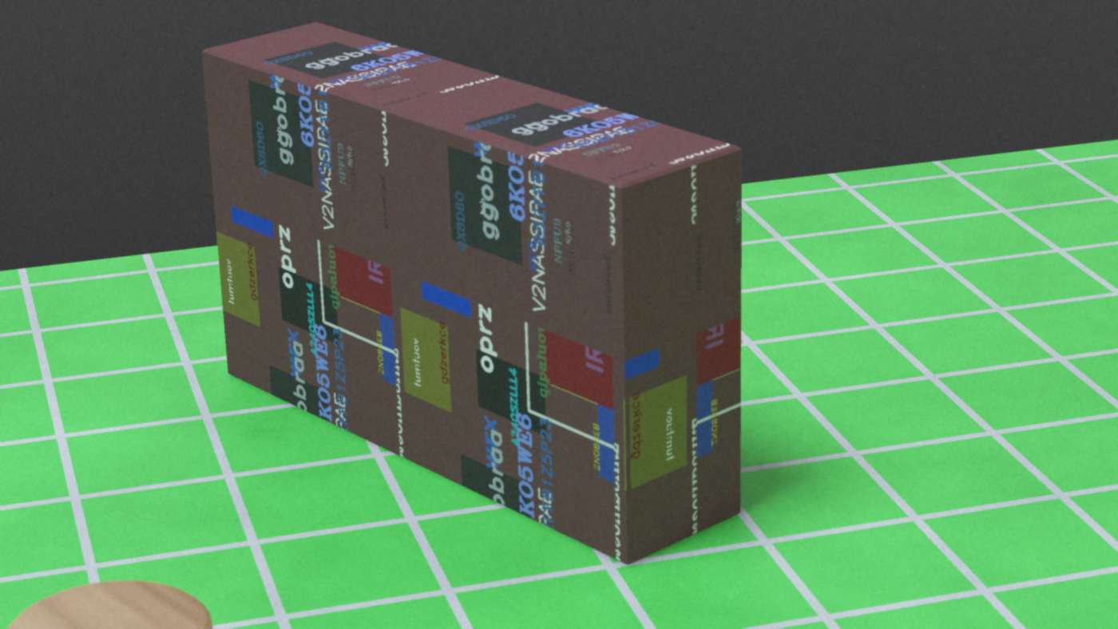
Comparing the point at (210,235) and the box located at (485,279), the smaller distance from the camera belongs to the box located at (485,279).
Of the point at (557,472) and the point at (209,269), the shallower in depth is the point at (557,472).
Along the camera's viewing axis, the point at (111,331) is 73 cm out.
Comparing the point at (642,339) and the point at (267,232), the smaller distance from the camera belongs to the point at (642,339).
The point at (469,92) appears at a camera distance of 62 cm.
